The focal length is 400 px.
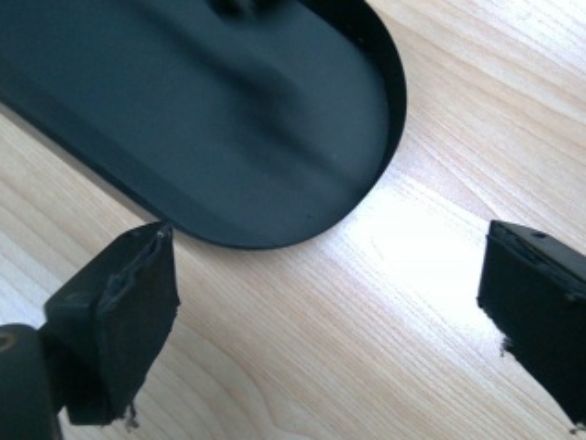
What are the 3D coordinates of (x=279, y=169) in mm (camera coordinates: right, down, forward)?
(-8, -28, 222)

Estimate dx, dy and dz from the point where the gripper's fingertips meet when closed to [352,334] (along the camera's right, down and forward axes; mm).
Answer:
(23, 55, 101)

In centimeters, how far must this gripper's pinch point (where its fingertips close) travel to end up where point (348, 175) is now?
11.6

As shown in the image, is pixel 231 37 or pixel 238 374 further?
pixel 231 37

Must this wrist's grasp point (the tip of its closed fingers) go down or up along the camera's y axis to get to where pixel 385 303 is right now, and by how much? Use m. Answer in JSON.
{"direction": "down", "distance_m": 0.039}

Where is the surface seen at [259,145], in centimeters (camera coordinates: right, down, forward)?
(-1.9, -4.2, 22.4)

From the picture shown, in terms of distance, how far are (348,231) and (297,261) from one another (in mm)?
32

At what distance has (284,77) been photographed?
0.229 m

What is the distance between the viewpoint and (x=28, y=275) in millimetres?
216

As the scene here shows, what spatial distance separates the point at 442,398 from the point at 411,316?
45 mm

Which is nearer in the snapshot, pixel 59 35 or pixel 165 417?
pixel 165 417

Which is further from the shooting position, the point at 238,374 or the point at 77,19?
the point at 77,19

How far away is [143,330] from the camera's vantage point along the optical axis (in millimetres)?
77

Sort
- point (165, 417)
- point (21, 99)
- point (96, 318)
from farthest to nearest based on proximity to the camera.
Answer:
point (21, 99) → point (165, 417) → point (96, 318)

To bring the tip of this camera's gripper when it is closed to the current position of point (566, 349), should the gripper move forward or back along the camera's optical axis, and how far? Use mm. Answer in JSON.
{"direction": "back", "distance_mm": 43}

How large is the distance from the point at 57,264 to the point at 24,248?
21 millimetres

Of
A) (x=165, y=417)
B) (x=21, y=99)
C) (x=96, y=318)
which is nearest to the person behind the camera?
(x=96, y=318)

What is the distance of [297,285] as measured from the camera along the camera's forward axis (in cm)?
21.6

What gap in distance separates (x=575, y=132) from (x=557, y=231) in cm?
5.9

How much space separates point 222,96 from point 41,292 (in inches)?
5.78

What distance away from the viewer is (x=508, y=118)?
8.96 inches

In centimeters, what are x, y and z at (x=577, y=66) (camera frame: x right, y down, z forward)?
(16.7, -9.0, 23.1)

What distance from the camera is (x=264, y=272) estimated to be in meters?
0.217

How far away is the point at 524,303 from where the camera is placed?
0.080 m

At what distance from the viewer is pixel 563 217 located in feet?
0.724

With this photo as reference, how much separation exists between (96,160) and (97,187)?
0.052 ft

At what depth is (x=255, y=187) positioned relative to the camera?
0.725 feet
